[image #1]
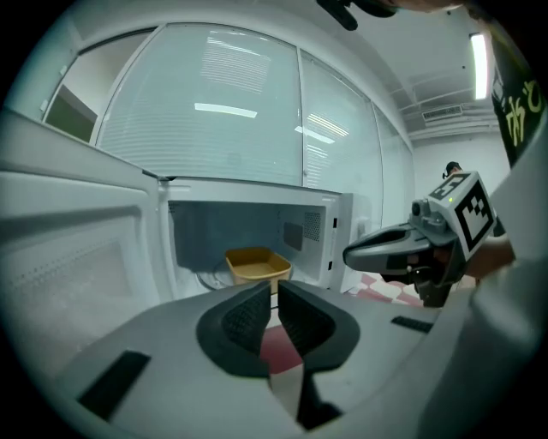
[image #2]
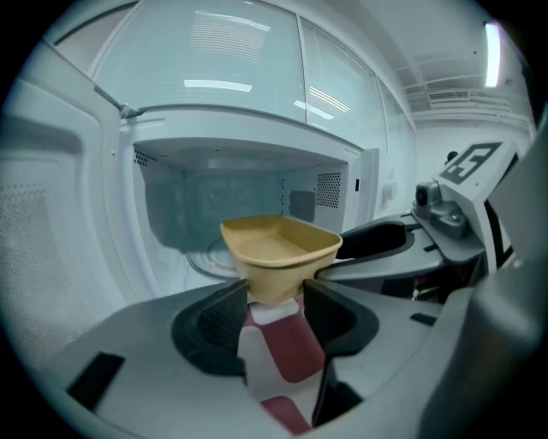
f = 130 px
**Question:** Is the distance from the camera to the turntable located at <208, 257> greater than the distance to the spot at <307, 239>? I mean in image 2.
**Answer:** Yes

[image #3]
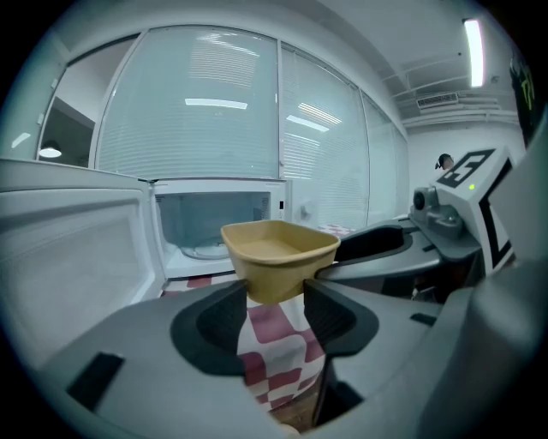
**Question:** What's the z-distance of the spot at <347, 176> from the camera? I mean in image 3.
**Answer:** About 104.0 cm

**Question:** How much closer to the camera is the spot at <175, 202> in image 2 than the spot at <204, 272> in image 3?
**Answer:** 5.1 cm

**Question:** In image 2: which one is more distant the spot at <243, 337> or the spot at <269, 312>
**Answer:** The spot at <269, 312>

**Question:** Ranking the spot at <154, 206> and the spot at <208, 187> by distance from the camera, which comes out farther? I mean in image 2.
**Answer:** The spot at <208, 187>

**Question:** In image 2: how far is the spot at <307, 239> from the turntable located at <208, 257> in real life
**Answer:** About 19.3 cm

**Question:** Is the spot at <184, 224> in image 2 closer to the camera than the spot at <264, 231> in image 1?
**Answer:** Yes

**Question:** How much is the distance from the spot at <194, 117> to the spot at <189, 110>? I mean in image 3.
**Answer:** About 5.5 cm

